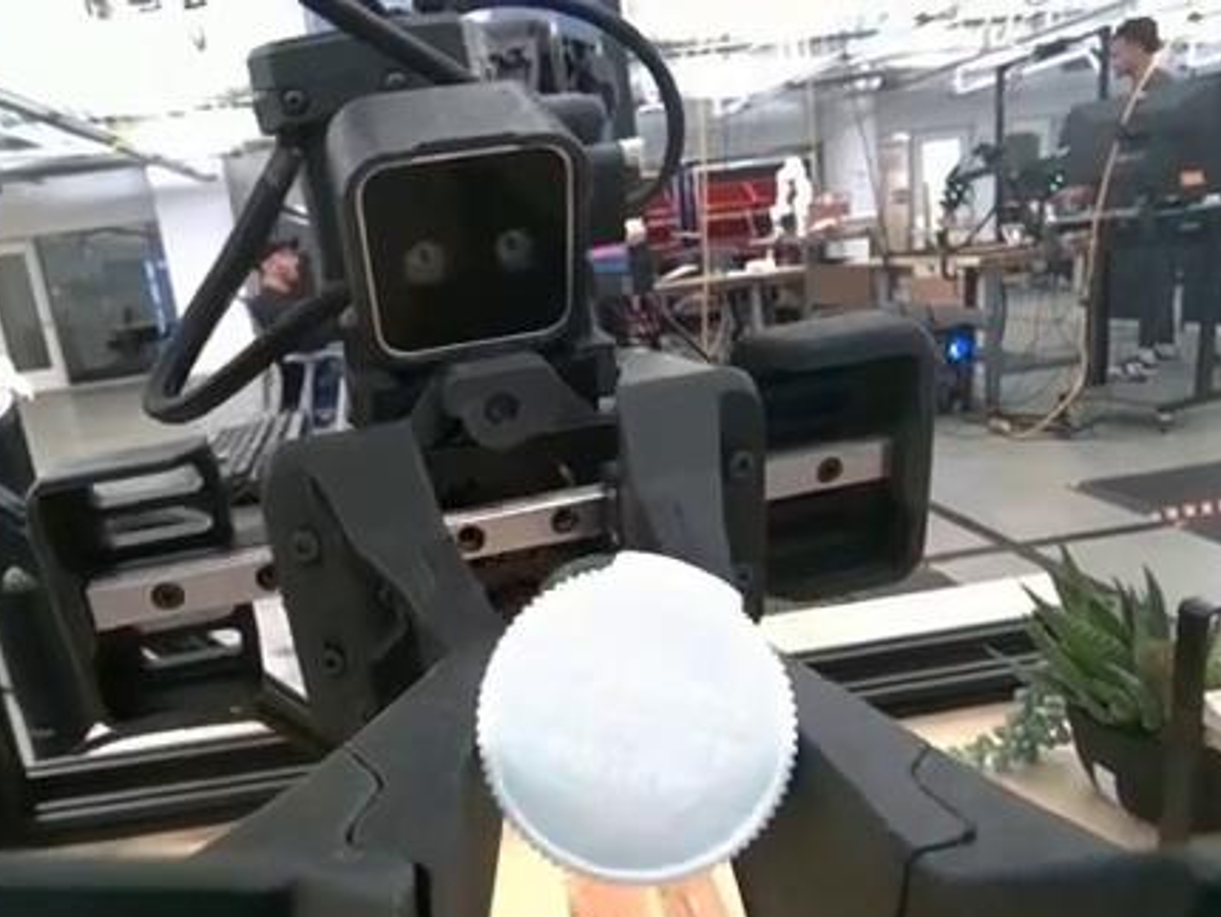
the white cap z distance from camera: 0.076 m
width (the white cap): 0.027 m
